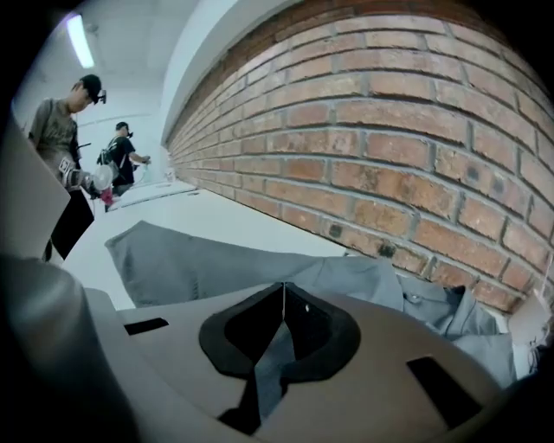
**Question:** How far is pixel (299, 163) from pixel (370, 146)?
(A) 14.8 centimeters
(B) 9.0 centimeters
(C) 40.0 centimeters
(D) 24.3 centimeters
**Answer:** (A)

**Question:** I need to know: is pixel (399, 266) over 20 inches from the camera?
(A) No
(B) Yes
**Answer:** (A)

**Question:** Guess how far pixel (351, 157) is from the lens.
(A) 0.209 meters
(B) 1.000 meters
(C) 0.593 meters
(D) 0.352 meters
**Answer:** (A)

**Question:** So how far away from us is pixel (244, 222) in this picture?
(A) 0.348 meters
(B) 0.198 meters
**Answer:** (A)

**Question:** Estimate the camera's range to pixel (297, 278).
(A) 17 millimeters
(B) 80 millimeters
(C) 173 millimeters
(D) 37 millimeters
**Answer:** (C)

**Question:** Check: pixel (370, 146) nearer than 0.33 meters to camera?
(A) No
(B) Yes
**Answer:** (B)

